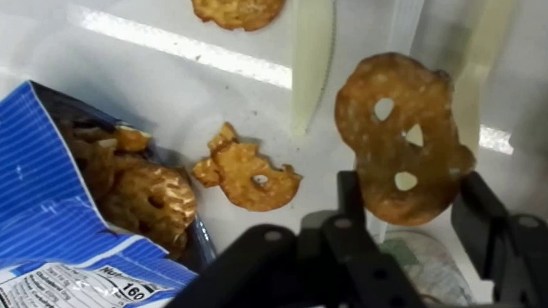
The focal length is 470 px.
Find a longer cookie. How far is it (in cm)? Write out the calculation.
Position in the image: (403, 142)
Opposite edges: (377, 55), (432, 219)
Apparent size = √((432 − 377)² + (219 − 55)²) = 173 px
Physical size ≈ 6.0 cm
Depth = focal length × physical size ÷ apparent size = 470 × 6.0 ÷ 173 = 16.3 cm
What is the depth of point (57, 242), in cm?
18.0
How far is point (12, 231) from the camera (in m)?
0.174
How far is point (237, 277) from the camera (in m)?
0.105
